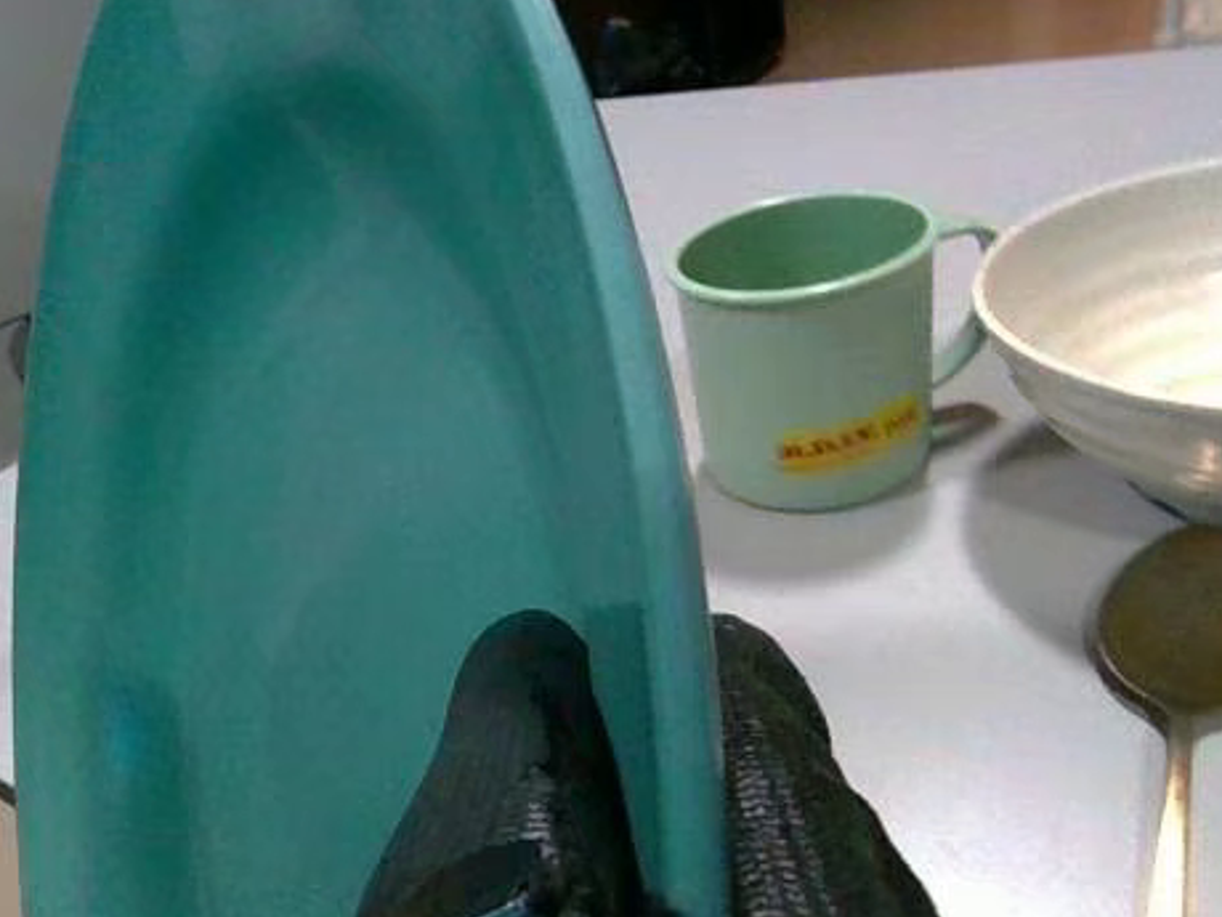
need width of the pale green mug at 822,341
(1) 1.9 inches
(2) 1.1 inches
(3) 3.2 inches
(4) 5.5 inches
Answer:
(3) 3.2 inches
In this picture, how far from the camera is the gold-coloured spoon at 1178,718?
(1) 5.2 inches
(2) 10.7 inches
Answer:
(2) 10.7 inches
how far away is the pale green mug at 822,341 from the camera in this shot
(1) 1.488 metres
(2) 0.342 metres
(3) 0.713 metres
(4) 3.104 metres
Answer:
(2) 0.342 metres
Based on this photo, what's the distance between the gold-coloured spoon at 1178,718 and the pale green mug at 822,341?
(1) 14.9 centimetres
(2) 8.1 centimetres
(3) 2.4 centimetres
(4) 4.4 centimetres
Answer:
(1) 14.9 centimetres
